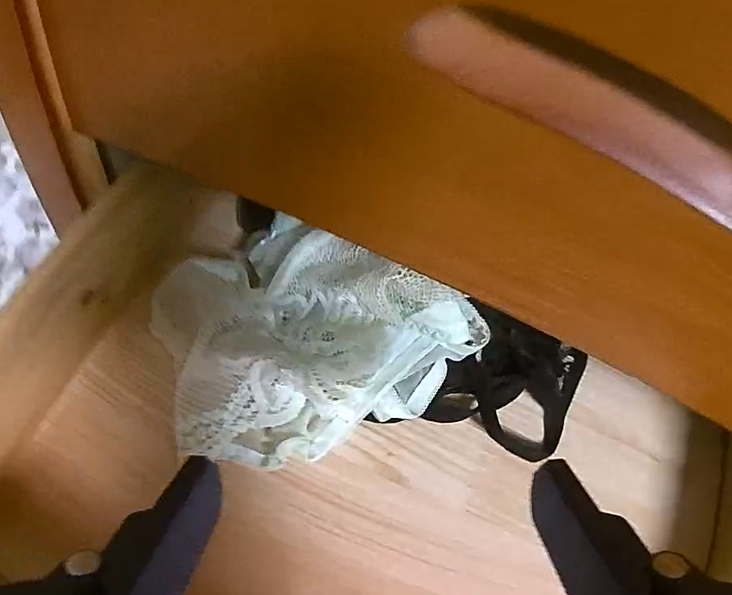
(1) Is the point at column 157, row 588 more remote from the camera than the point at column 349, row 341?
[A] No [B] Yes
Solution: [A]
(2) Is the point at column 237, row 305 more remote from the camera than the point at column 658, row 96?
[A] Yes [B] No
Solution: [A]
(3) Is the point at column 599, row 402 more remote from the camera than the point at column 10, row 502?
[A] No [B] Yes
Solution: [B]
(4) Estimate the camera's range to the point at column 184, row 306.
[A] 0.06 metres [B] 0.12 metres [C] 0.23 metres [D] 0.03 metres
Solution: [C]
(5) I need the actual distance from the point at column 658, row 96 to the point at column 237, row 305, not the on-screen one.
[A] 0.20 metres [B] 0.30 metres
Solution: [A]
